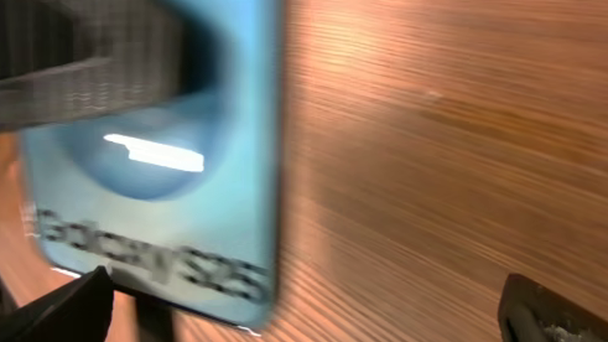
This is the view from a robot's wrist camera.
Q: Is the gripper currently to the right of the phone, so that it must move left?
A: Yes
B: No
A: A: Yes
